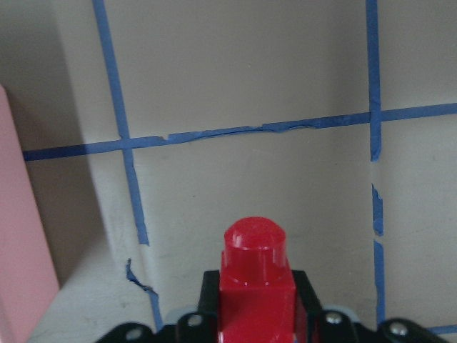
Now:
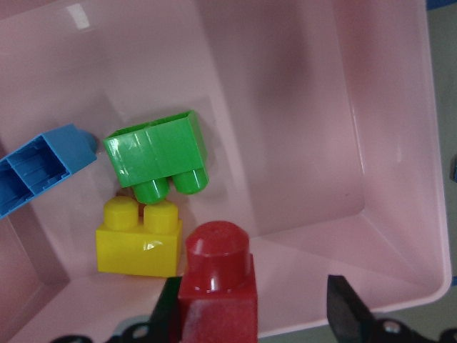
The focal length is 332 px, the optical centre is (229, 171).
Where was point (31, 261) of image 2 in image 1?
out of view
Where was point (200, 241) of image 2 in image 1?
moved
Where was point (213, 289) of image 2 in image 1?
moved
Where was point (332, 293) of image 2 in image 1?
on the gripper
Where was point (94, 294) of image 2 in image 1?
out of view
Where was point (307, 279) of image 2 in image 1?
out of view
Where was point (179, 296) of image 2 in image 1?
on the gripper
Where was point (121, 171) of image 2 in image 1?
out of view
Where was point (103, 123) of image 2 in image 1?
out of view
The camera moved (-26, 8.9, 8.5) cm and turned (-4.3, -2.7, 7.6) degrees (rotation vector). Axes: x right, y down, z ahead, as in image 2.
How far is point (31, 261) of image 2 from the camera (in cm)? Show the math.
Same point in image 1: out of view, so can't triangulate
Depth ≈ 30.5 cm
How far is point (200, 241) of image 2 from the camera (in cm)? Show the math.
Same point in image 1: it moved, so can't triangulate
Depth ≈ 14.6 cm
